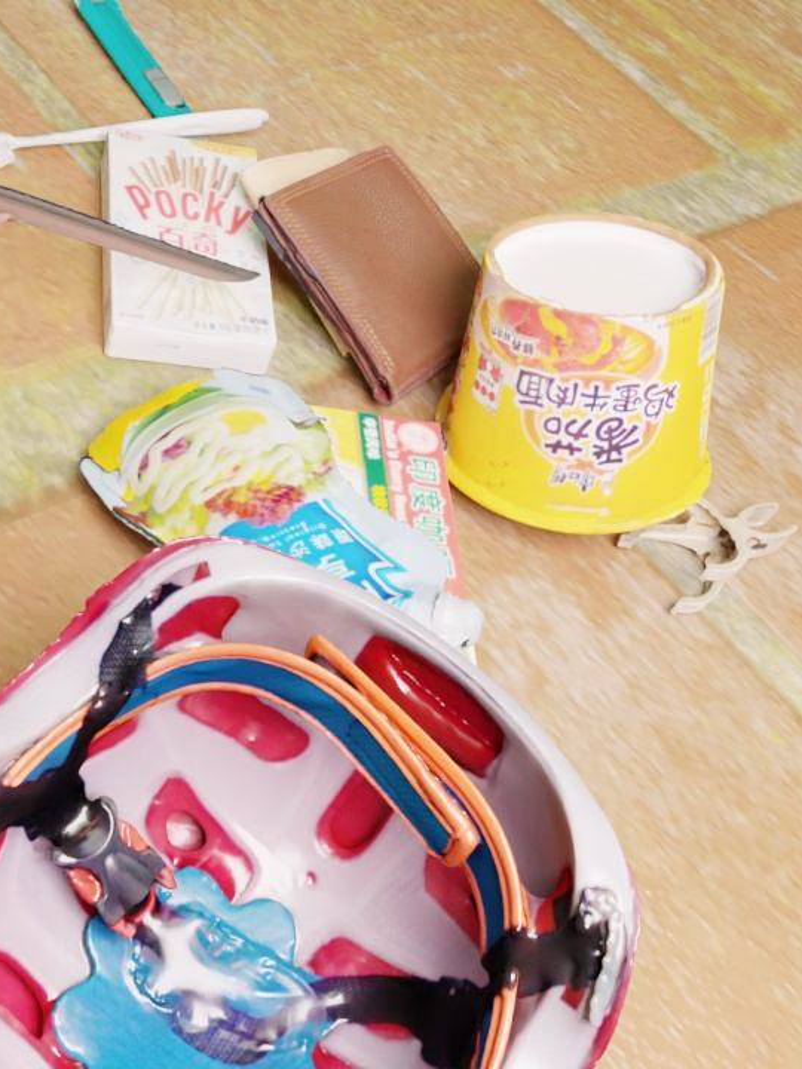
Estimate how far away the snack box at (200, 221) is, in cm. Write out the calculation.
Endpoints: (189, 138), (189, 367)
True size ≈ 12.2 cm
Apparent size = 367 - 138 = 229 px
Focal length ≈ 1360 px
Distance = focal length * true size / apparent size = 1360 * 12.2 / 229 = 72.5 cm
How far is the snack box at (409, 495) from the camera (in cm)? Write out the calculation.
Endpoints: (314, 406), (463, 574)
True size ≈ 10.3 cm
Apparent size = sqrt((463 - 314)^2 + (574 - 406)^2) = 225 px
Distance = focal length * true size / apparent size = 1360 * 10.3 / 225 = 62.3 cm
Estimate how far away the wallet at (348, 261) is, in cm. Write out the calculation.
Endpoints: (284, 155), (434, 375)
True size ≈ 13.9 cm
Apparent size = sqrt((434 - 284)^2 + (375 - 155)^2) = 266 px
Distance = focal length * true size / apparent size = 1360 * 13.9 / 266 = 71.1 cm
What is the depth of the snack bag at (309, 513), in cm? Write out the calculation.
Endpoints: (80, 467), (482, 612)
True size ≈ 18.1 cm
Apparent size = sqrt((482 - 80)^2 + (612 - 467)^2) = 427 px
Distance = focal length * true size / apparent size = 1360 * 18.1 / 427 = 57.6 cm
